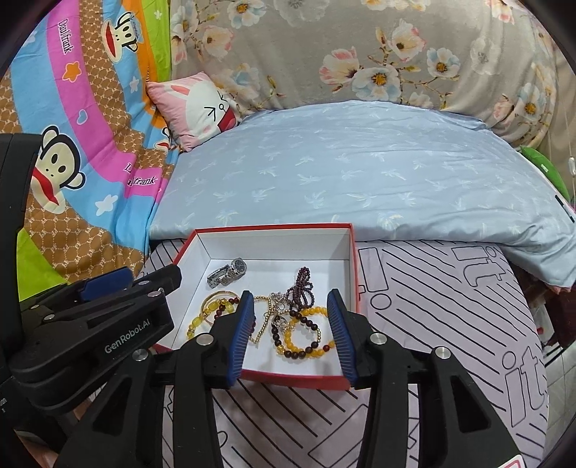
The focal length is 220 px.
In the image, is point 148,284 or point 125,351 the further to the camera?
point 148,284

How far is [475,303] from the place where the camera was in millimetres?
209

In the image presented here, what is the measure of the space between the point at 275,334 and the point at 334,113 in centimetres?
85.2

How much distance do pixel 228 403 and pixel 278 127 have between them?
2.635 ft

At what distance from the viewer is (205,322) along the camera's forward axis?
26.8cm

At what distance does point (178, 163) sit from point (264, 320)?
24.53 inches

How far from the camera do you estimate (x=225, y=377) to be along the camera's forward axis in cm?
6.3

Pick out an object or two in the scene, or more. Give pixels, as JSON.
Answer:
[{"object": "yellow bracelet", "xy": [202, 318]}]

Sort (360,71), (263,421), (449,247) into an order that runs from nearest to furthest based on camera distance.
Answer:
(263,421), (449,247), (360,71)

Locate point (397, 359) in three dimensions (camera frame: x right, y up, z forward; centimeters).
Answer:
(3.8, -4.1, 6.4)

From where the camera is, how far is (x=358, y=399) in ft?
0.568

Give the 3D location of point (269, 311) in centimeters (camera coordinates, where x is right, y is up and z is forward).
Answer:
(-2.4, -8.4, 26.3)

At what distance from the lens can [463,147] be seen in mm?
503

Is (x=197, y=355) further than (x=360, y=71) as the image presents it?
No

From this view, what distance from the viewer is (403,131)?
607 millimetres

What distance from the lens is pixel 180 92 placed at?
64.1 centimetres

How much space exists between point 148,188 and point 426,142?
775 millimetres

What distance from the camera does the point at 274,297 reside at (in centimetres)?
27.9
